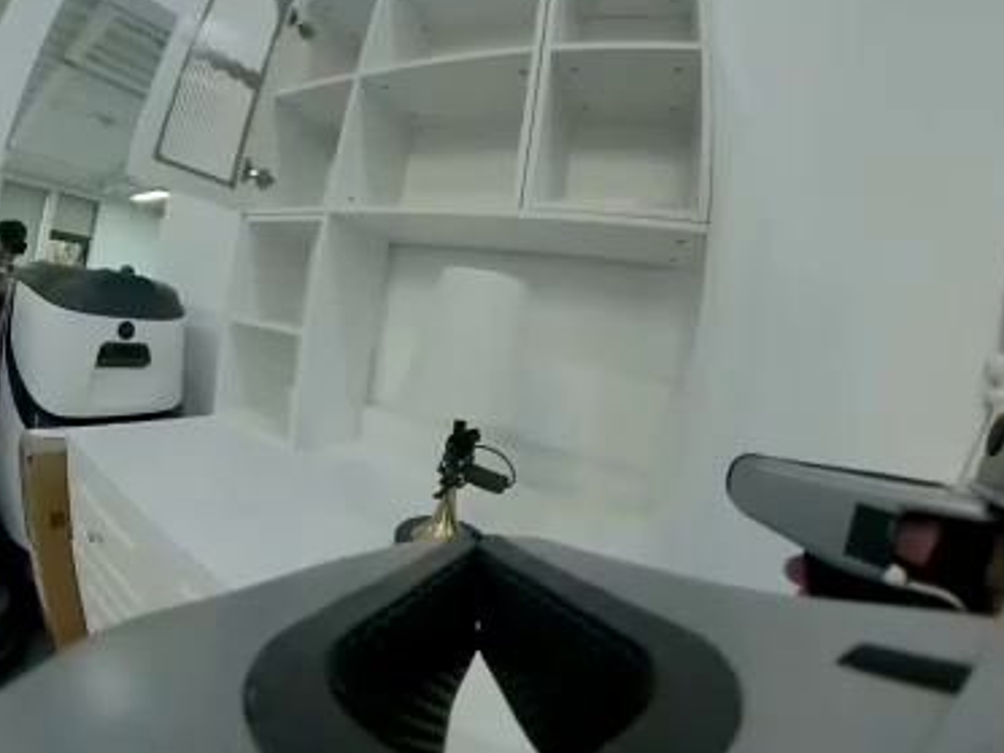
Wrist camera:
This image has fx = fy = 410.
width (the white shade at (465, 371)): 0.127 m
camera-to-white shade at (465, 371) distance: 0.463 m
